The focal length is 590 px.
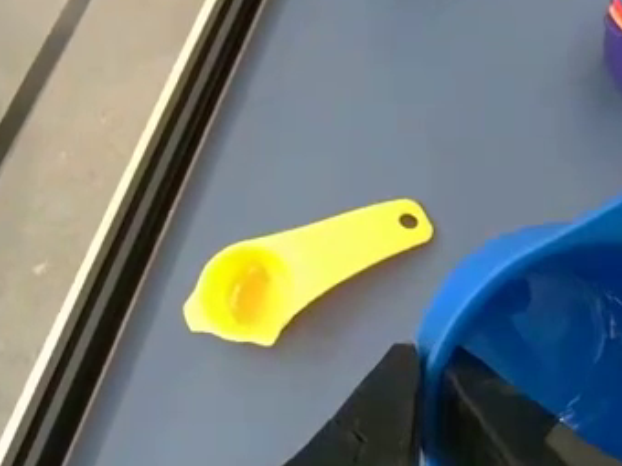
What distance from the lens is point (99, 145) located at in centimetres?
159.9

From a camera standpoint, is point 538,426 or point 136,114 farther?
point 136,114

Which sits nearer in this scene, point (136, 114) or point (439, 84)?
point (439, 84)

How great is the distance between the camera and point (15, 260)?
1.524 metres

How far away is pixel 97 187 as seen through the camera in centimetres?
154.8

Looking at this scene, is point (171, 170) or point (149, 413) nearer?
point (149, 413)

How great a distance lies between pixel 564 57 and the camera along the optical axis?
1.105ft

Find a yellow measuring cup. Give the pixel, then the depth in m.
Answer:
[286,276], 0.310 m

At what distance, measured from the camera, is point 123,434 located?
12.49 inches

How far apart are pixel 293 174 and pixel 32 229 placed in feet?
4.514

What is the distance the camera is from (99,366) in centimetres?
34.2

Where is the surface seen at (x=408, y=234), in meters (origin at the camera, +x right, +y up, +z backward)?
(0.052, -0.001, -0.310)

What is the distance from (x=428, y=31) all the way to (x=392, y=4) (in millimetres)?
34

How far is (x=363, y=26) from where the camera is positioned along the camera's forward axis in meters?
0.383

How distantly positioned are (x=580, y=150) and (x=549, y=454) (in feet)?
0.937

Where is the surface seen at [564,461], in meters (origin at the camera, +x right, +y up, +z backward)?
(0.027, -0.025, -0.060)

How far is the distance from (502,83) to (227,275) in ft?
0.627

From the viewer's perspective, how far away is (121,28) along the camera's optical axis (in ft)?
5.722
